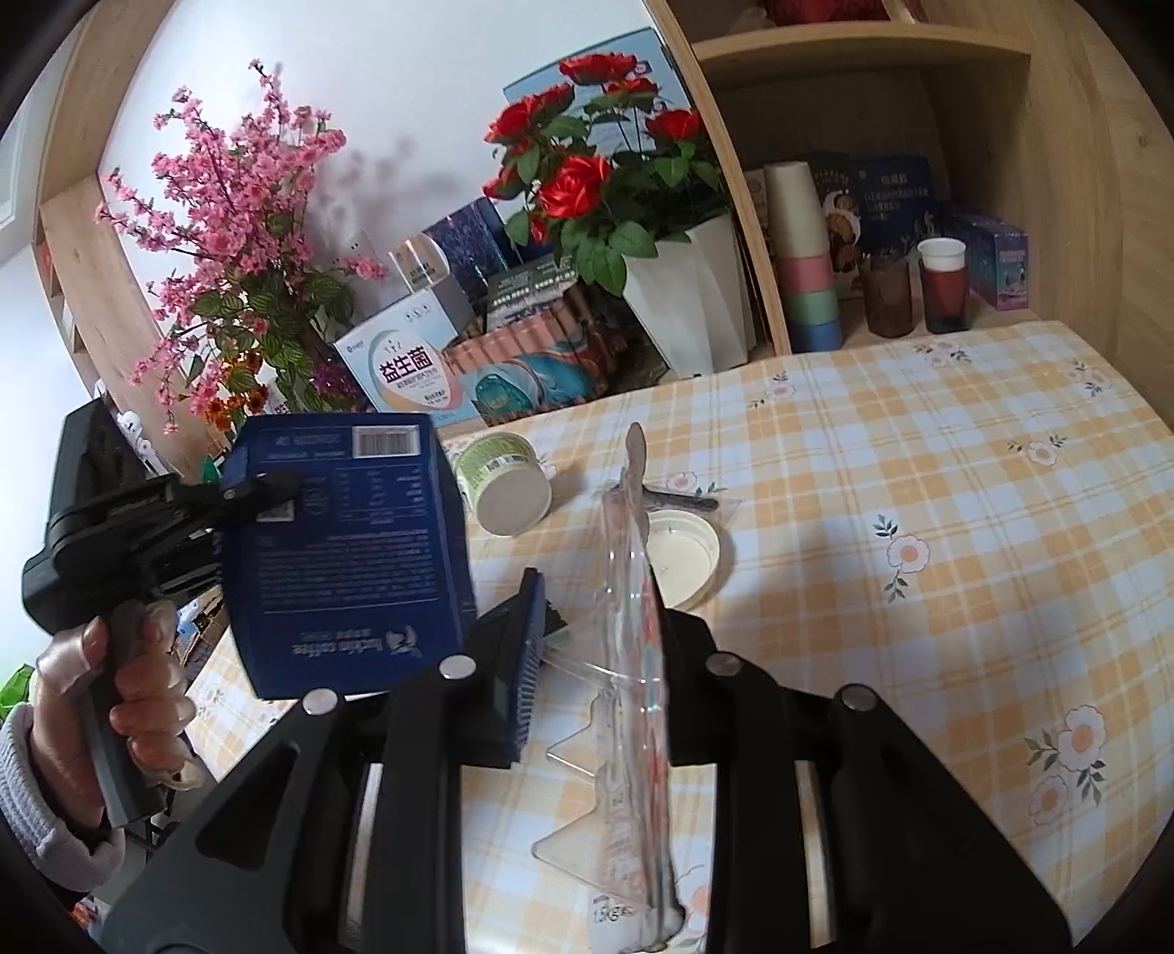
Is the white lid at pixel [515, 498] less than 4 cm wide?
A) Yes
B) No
B
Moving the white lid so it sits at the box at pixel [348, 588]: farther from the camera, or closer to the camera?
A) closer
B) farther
A
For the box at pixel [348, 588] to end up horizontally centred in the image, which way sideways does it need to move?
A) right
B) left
A
